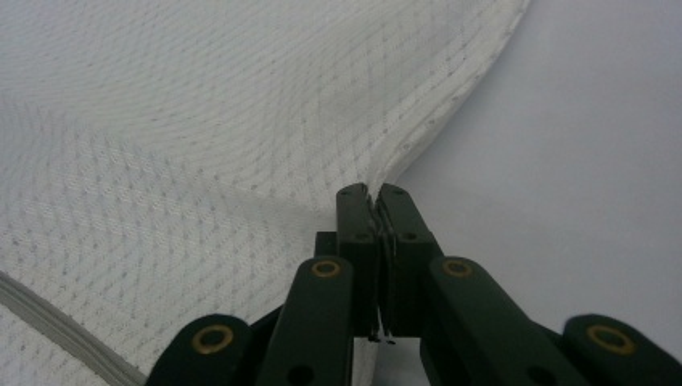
Of the two, pixel (243, 161) and pixel (69, 44), which one is farther back?
A. pixel (69, 44)
B. pixel (243, 161)
-> A.
Distance of pixel (179, 73) from the lens?
A. 26.0 cm
B. 18.1 cm
-> B.
Is pixel (521, 279) more in the foreground than pixel (362, 259)?
A. Yes
B. No
-> B.
From the camera, how far is pixel (599, 309)?
A. 39.6 cm
B. 12.3 cm
C. 18.1 cm
D. 26.8 cm
-> B.
